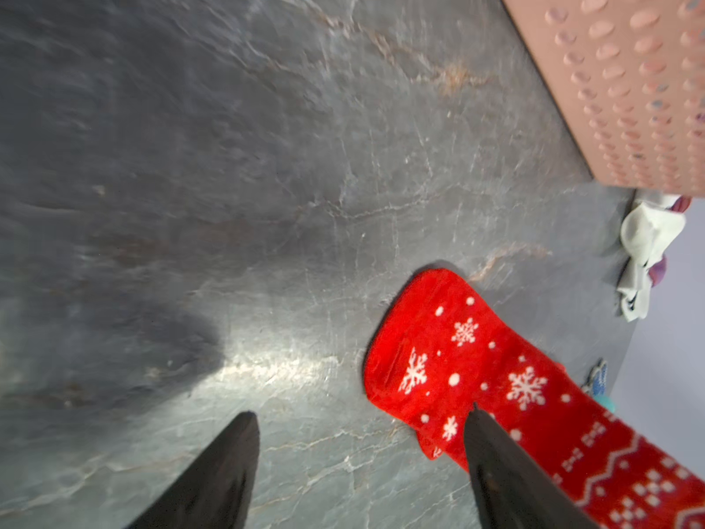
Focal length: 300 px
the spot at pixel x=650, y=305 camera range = 56 centimeters
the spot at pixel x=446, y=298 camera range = 17 centimeters
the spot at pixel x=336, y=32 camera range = 11 centimeters
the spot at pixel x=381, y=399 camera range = 16 centimeters
